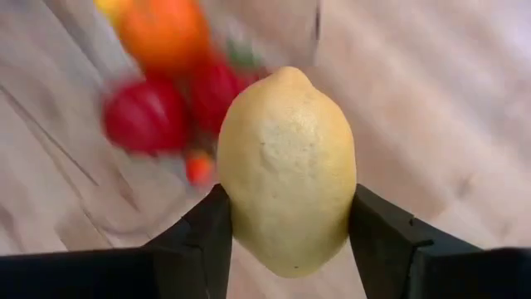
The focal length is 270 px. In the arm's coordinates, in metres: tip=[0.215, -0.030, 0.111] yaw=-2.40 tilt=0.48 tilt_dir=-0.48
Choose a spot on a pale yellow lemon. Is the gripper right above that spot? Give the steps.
Pale yellow lemon: pixel (285, 169)
Spot straight below the gripper: (296, 196)
Gap right in the picture ≈ -0.001 m
Gap up in the picture ≈ 0.011 m
Picture right, in the arm's axes = (cos(yaw), sin(yaw)) = (cos(-2.40), sin(-2.40)) = (-0.737, -0.675)
Picture up, in the arm's axes = (-sin(yaw), cos(yaw)) = (0.675, -0.737)
Move = gap right × picture right + gap up × picture up = -0.001 × (-0.737, -0.675) + 0.011 × (0.675, -0.737) = (0.008, -0.007) m
Goal = tip + move = (0.215, -0.030) + (0.008, -0.007) = (0.223, -0.037) m
Distance to move = √(0.008² + (-0.007)²) = 0.011 m
Lined up (within 0.02 m)? 0.011 < 0.02, so yes
